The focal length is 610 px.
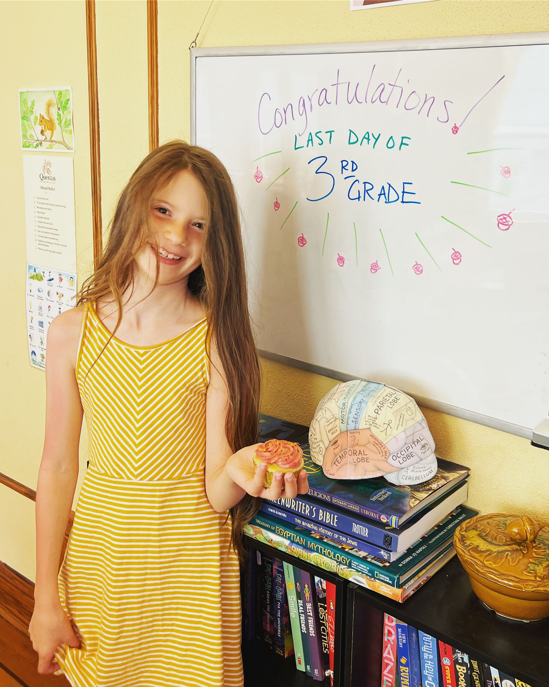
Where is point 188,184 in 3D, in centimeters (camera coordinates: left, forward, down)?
(15, 103, -27)

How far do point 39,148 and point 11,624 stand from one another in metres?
1.55

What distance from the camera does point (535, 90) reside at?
35.4 inches

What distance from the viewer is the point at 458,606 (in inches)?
35.8

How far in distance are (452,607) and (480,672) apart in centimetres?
11

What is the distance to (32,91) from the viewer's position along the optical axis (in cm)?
177

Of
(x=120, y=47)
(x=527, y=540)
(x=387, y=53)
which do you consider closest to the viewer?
(x=527, y=540)

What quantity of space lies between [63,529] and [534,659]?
2.79 ft

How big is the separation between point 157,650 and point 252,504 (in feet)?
1.12

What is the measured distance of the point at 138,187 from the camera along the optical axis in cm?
104

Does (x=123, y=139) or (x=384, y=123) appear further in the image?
(x=123, y=139)

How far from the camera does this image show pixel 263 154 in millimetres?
1259

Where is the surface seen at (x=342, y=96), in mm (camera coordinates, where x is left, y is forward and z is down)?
(-124, 1111, -453)

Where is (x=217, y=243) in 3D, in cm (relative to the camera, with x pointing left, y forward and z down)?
(10, 106, -18)

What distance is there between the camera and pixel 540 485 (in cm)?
102

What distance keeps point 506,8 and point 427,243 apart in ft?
1.22

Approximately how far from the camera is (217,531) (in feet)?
3.71

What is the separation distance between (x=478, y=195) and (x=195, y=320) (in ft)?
1.77

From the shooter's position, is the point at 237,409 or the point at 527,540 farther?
the point at 237,409

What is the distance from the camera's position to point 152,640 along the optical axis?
3.71 feet

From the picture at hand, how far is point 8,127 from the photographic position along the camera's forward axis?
1891 millimetres

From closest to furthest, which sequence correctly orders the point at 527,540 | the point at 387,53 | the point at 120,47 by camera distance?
the point at 527,540 → the point at 387,53 → the point at 120,47

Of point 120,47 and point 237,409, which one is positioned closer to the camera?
point 237,409
